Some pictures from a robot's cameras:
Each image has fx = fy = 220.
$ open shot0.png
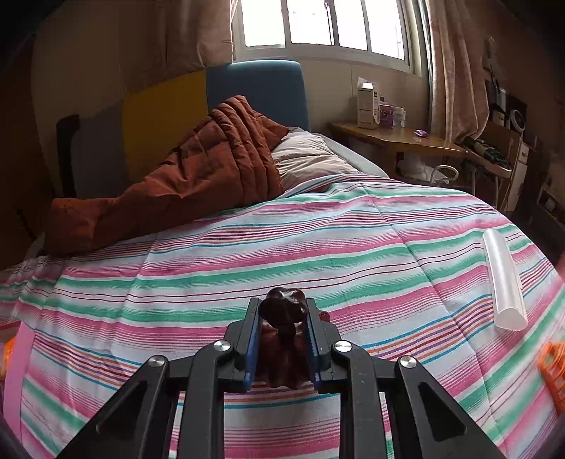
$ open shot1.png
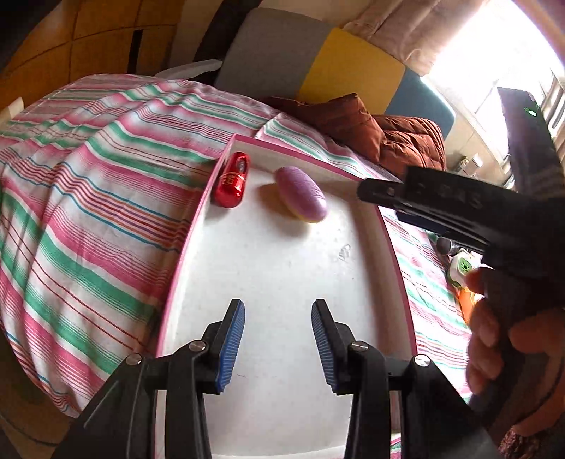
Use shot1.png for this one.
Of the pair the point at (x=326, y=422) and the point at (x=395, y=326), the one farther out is the point at (x=395, y=326).
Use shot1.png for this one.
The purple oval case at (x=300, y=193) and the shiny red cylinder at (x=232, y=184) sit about 66 mm from each other.
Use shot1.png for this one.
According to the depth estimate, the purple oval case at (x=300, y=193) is 203 mm from the camera.
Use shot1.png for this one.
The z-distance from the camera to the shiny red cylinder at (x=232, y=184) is 178 mm.
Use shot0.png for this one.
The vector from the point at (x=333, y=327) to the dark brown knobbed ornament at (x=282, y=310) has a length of 26 mm.
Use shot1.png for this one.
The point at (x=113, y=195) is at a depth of 161 mm.
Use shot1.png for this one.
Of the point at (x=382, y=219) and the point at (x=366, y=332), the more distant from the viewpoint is the point at (x=382, y=219).
